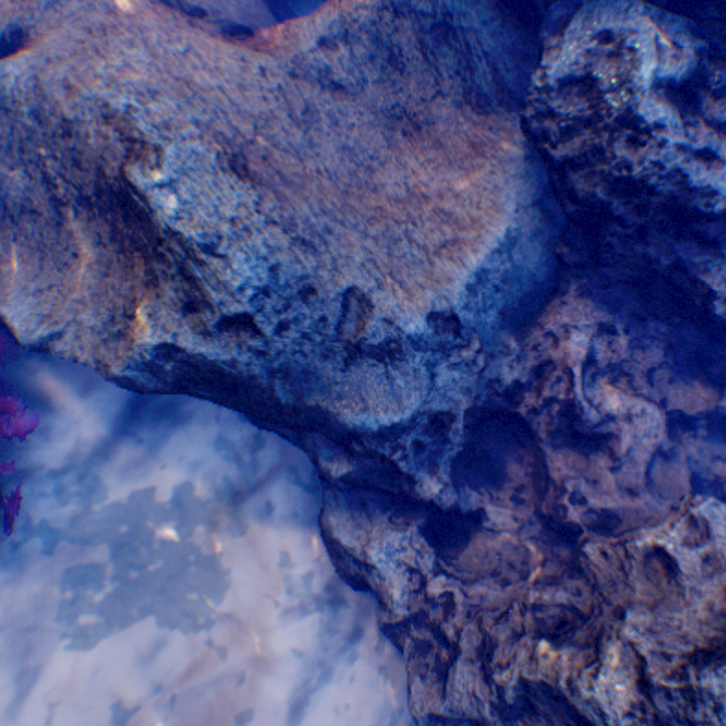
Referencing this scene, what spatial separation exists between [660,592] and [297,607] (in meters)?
2.55

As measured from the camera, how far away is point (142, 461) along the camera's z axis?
475 cm

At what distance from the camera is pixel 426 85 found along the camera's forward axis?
4250 millimetres

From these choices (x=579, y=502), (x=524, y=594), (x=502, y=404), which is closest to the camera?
(x=524, y=594)

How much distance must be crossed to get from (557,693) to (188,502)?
2.91 meters

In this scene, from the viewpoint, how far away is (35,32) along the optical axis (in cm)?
423

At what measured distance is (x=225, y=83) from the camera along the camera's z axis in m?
3.94

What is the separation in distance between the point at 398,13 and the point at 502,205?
154 centimetres

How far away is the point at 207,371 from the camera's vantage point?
362 cm

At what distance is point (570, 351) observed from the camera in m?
4.14

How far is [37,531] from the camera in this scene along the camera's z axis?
176 inches

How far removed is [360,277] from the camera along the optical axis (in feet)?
12.1

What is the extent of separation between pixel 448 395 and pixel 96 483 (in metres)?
2.72

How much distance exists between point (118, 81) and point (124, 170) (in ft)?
2.51

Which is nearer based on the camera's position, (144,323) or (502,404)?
(144,323)

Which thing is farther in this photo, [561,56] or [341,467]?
[341,467]

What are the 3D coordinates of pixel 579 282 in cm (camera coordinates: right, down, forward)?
(162, -60, 424)

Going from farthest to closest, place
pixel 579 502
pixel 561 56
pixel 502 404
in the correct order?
pixel 502 404 > pixel 579 502 > pixel 561 56

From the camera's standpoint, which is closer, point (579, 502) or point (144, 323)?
point (144, 323)

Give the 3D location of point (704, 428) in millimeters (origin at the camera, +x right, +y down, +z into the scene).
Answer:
(2623, 496, 4350)

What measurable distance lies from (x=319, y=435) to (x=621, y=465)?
218 centimetres

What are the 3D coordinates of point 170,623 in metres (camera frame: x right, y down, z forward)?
(-1.35, 1.84, 4.39)

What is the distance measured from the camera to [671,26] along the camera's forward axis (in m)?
3.30
